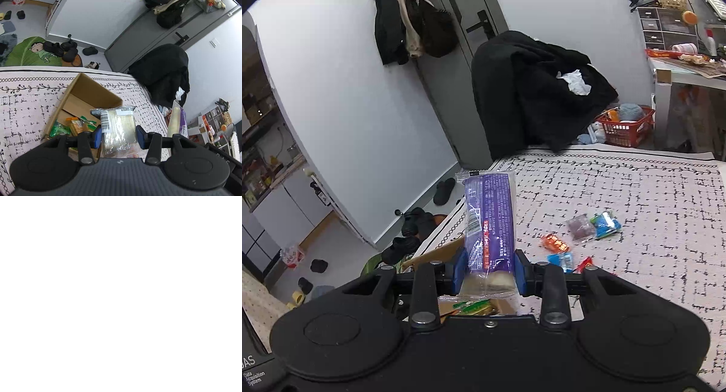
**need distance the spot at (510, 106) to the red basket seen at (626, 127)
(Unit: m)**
0.319 metres.

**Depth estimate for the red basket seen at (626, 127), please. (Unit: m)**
0.495 metres.

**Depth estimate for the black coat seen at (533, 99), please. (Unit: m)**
0.561 metres.

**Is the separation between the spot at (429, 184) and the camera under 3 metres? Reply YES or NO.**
YES.

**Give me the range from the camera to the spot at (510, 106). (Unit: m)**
0.564 metres.

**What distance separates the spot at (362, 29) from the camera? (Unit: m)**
0.914 metres.

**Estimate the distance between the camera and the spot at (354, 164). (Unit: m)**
1.108 metres.

